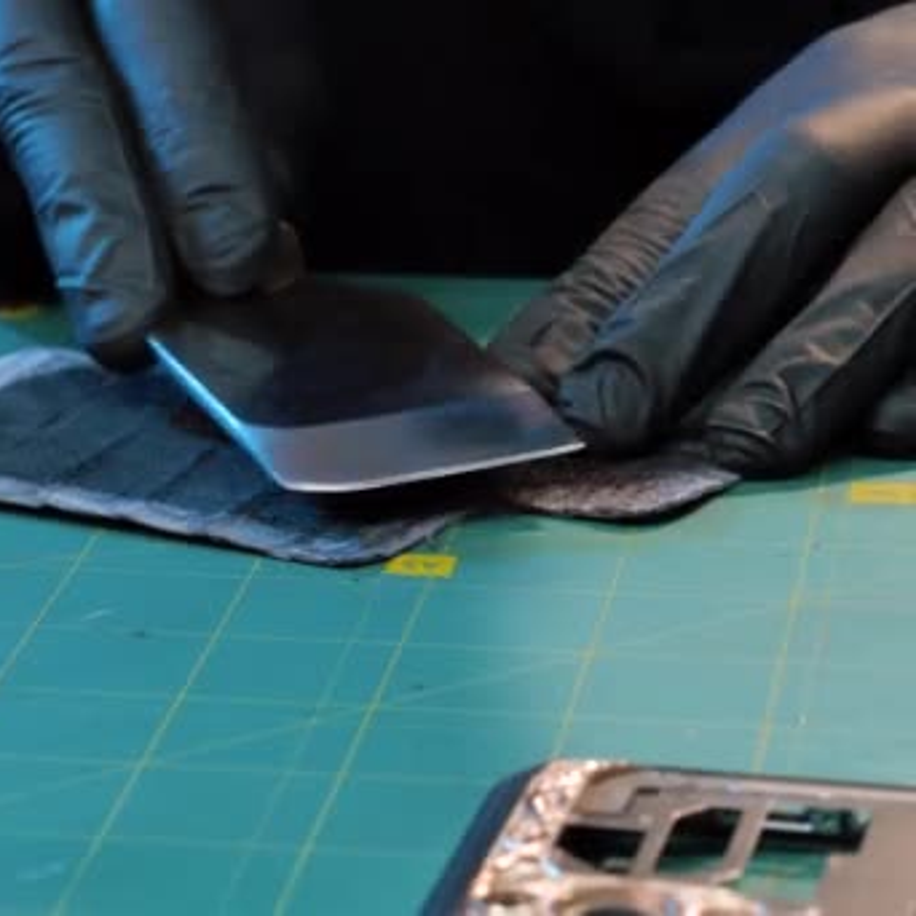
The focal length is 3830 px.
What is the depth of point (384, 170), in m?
0.676
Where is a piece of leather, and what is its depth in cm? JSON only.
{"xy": [178, 462], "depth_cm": 57.0}
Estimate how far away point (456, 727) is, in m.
0.494
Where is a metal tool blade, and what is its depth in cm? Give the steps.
Location: (354, 389)
Edge pixels: (151, 341), (579, 443)
Apparent size = sqrt((579 - 151)^2 + (443 - 341)^2) = 440 px
True size: about 6.4 cm
Distance = focal length * true size / apparent size = 3830 * 6.4 / 440 = 55.7 cm
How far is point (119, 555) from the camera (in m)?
0.546
